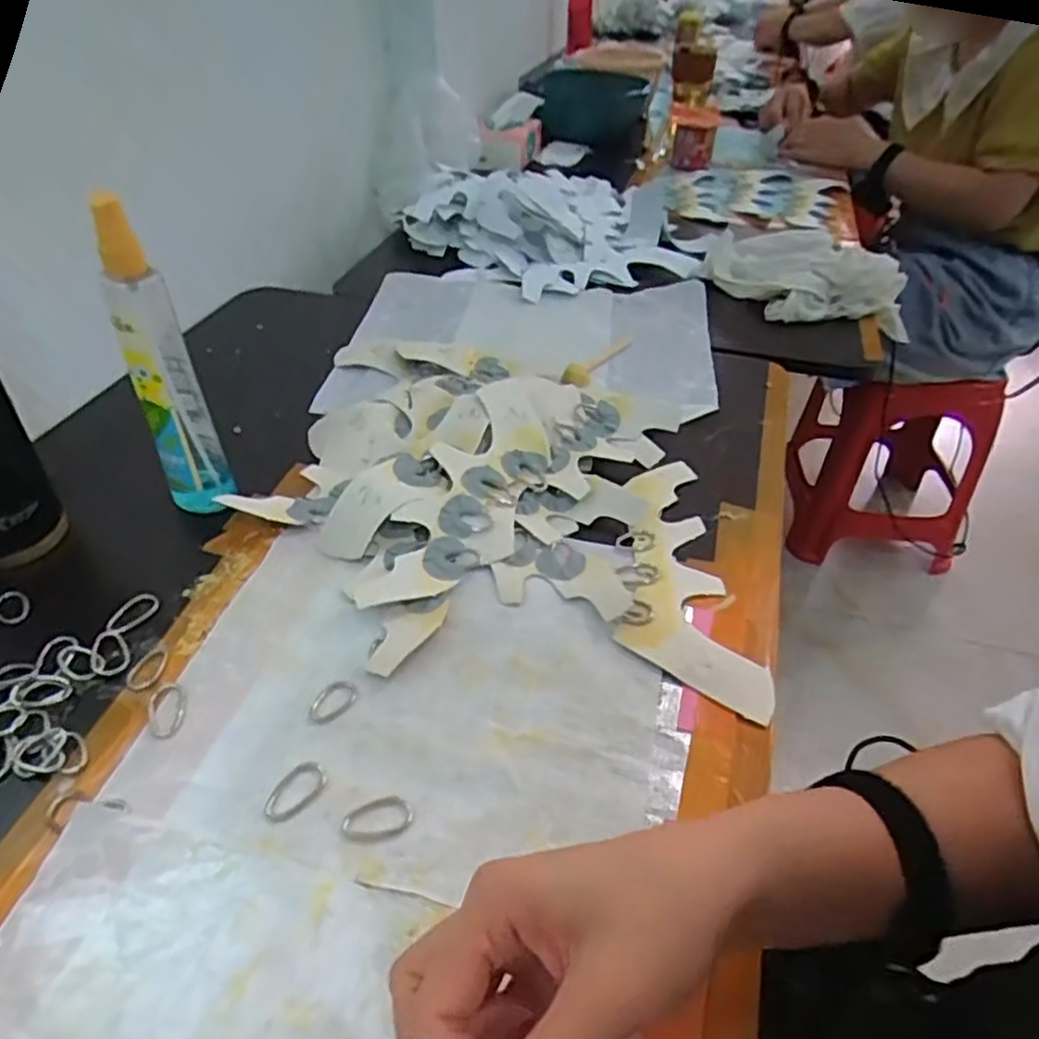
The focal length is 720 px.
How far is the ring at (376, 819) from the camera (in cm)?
35.7
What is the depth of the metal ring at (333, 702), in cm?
40.2
